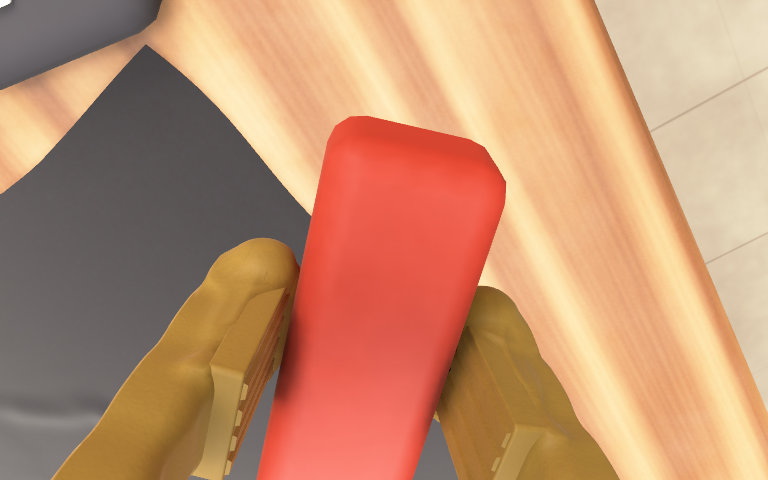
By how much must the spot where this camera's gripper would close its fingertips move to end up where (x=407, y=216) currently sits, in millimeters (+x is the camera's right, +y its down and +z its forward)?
(8, -22, -32)

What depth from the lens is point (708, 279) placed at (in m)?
0.390

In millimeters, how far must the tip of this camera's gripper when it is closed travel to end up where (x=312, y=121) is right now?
220

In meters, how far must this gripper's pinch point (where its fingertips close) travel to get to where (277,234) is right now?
0.234

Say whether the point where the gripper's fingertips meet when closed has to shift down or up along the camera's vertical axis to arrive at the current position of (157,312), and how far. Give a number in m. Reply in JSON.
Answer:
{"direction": "down", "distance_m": 0.024}

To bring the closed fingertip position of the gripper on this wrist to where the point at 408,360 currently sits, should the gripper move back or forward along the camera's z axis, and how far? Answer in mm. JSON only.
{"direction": "back", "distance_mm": 21}

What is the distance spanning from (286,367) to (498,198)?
49 millimetres

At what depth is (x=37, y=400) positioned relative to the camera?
0.398m

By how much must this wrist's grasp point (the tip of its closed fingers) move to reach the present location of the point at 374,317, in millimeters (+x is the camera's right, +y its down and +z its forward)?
(2, -5, -25)

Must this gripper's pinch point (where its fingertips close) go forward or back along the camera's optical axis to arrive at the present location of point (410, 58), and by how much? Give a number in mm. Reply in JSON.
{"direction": "forward", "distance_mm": 191}

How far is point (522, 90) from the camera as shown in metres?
0.335

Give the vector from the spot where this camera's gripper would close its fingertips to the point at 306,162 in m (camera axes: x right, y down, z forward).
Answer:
(-0.038, -0.060, 0.210)

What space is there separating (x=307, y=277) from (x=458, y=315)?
2.7 centimetres

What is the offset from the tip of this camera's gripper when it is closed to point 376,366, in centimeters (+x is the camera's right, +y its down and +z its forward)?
(0.3, 0.4, -2.1)

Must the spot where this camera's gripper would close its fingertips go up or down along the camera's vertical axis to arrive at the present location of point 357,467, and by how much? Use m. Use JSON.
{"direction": "down", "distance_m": 0.026}

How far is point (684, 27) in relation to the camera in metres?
1.051

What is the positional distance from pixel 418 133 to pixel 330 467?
2.56 inches

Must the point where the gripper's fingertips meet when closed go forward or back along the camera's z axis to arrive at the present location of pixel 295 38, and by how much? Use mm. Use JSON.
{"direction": "forward", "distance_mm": 185}

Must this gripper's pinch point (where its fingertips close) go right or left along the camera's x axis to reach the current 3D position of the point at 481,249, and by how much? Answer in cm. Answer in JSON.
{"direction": "right", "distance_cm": 2.0}

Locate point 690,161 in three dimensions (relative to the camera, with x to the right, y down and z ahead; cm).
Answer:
(54.7, -14.0, 114.6)
